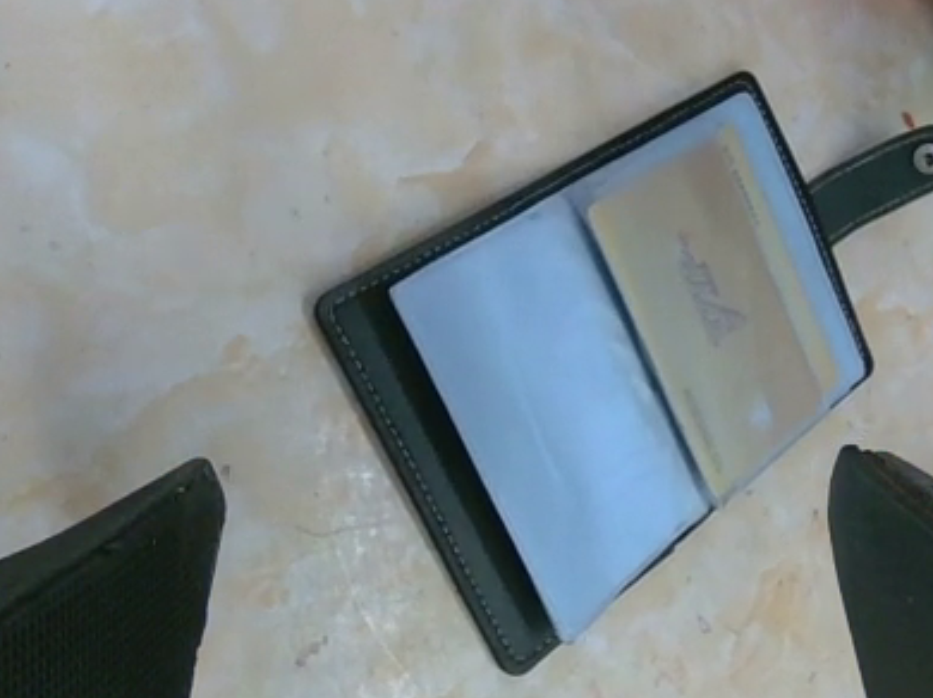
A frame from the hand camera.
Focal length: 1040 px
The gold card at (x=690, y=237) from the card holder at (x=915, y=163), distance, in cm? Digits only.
9.3
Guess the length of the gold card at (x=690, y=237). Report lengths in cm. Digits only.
8.7
